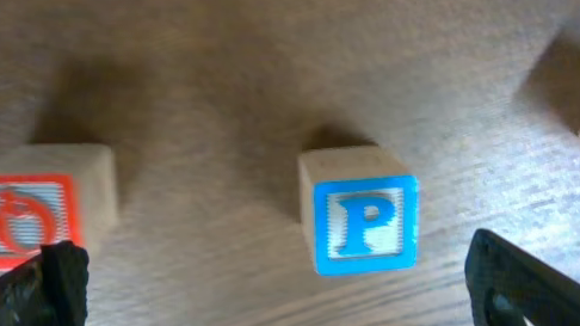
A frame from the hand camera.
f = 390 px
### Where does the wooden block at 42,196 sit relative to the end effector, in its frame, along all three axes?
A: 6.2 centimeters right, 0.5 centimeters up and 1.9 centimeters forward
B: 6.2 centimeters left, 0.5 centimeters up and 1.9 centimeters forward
B

